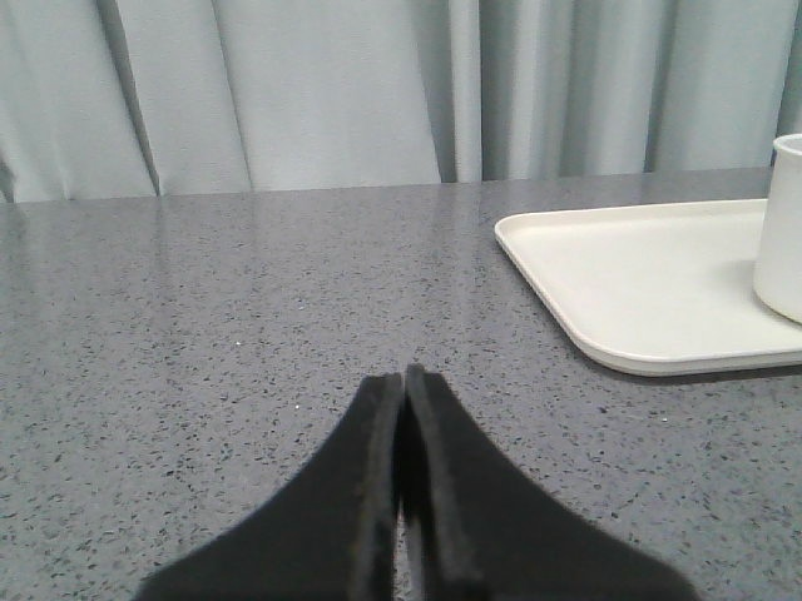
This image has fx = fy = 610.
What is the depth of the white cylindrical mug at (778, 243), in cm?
31.4
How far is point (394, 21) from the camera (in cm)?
55.4
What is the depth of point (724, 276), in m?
0.38
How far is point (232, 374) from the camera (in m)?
0.29
